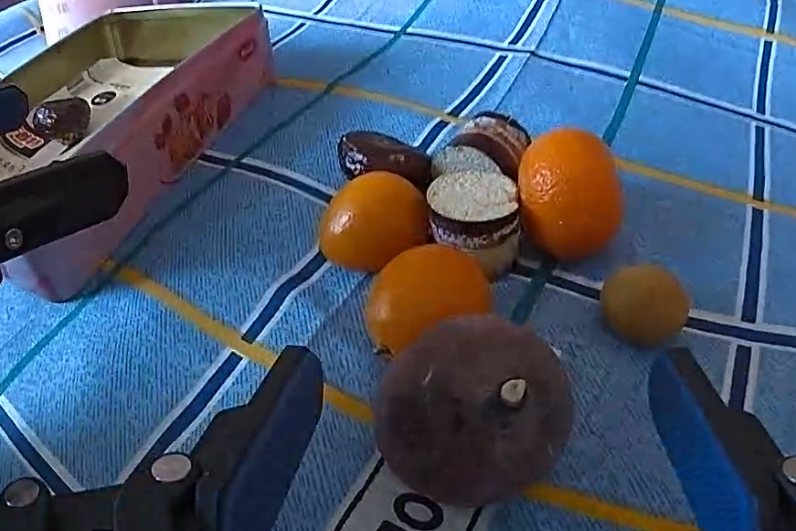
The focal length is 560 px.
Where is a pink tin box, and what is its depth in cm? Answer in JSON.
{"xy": [214, 48], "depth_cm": 25.3}
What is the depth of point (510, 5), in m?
0.362
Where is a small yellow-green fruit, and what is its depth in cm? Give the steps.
Location: (646, 304)
Edges: (615, 332), (673, 274)
Size in the image = √((673 - 615)² + (332 - 274)²) = 82 px
Real size ≈ 2.6 cm
Distance from the camera = focal length × real size / size in the image = 560 × 2.6 / 82 = 17.8 cm
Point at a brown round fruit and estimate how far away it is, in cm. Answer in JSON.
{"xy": [473, 408], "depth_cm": 11.3}
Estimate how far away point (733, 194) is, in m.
0.238
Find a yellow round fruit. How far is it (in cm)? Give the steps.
Location: (376, 214)
Edges: (322, 252), (419, 191)
Size in the image = √((419 - 322)² + (252 - 191)²) = 115 px
Real size ≈ 4.2 cm
Distance from the camera = focal length × real size / size in the image = 560 × 4.2 / 115 = 20.5 cm
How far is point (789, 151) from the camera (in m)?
0.265
